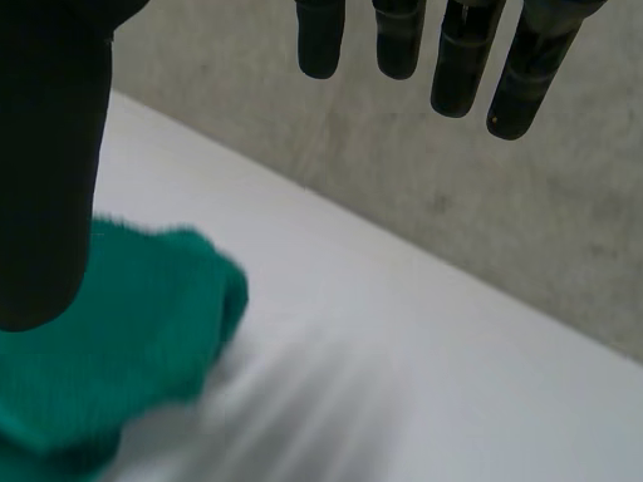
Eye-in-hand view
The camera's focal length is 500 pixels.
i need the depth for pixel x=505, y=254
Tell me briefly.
Pixel x=505, y=254 has a depth from the camera of 67.7 centimetres.
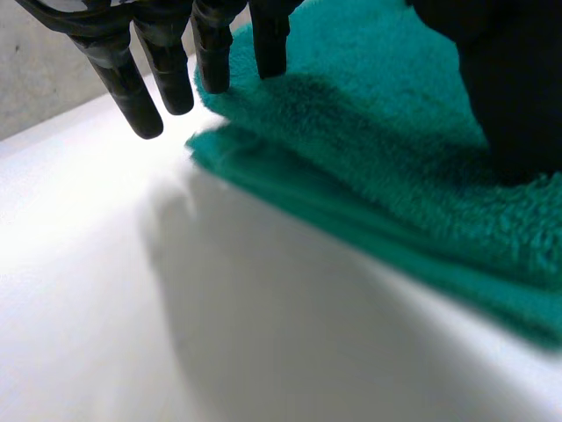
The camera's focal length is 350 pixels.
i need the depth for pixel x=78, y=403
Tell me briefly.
Pixel x=78, y=403 has a depth from the camera of 19.4 centimetres.
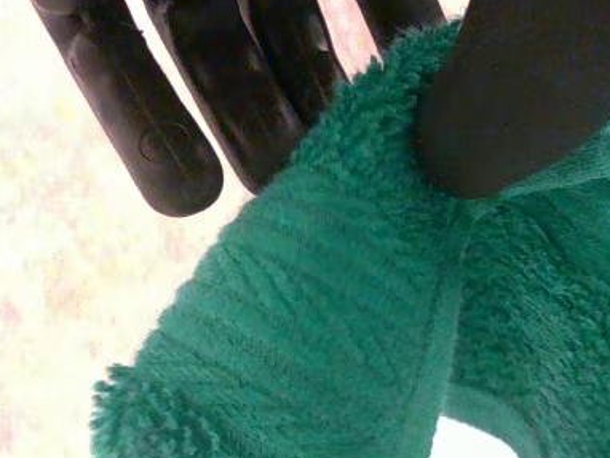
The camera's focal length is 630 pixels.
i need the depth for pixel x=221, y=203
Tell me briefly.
Pixel x=221, y=203 has a depth from the camera of 68.5 centimetres.
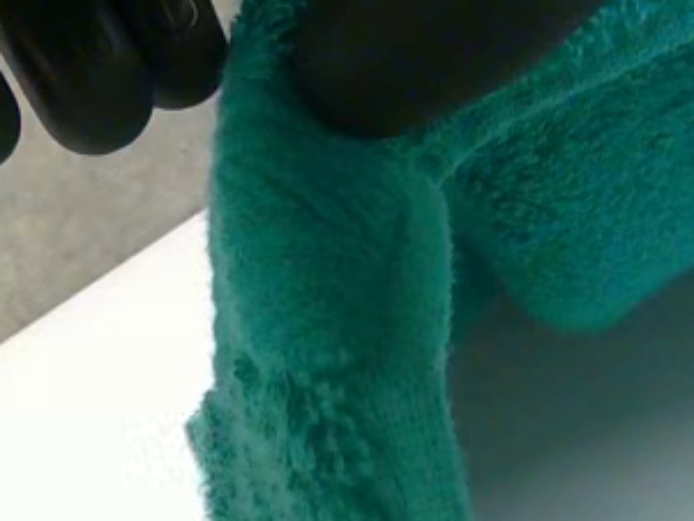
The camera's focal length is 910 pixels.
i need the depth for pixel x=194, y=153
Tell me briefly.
Pixel x=194, y=153 has a depth from the camera of 70.3 centimetres.
